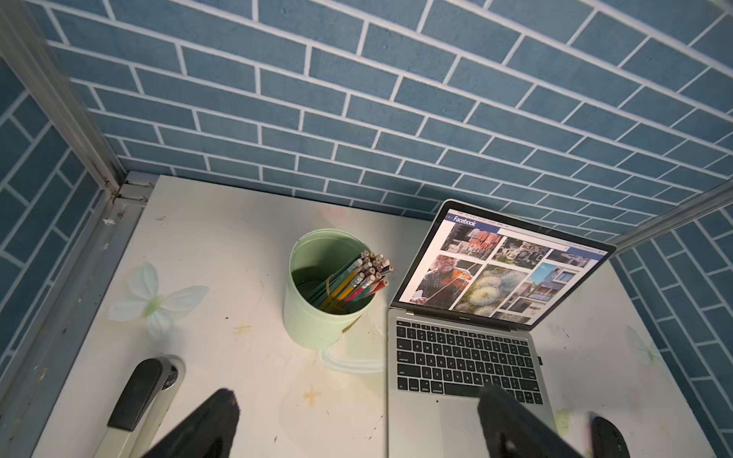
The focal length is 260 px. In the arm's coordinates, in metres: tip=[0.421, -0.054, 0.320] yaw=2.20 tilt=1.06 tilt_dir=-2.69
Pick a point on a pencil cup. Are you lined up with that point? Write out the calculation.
Pencil cup: at (317, 317)
Going straight down, the gripper lands at: (290, 411)
Offset right in the picture ~ 0.006 m
Offset up in the picture ~ 0.078 m
Picture right, in the arm's axes = (cos(yaw), sin(yaw)) = (cos(2.20), sin(2.20)) = (-0.589, 0.808)
Picture up, in the arm's axes = (-sin(yaw), cos(yaw)) = (-0.808, -0.589)
Move = offset right * picture right + offset up * picture up = 0.006 * (-0.589, 0.808) + 0.078 * (-0.808, -0.589) = (-0.067, -0.041) m
Target = tip + move = (0.421, -0.054) + (-0.067, -0.041) = (0.354, -0.095) m
Length of the move = sqrt((-0.067)**2 + (-0.041)**2) = 0.079 m
Lined up (within 0.02 m)? 0.079 >= 0.02, so no
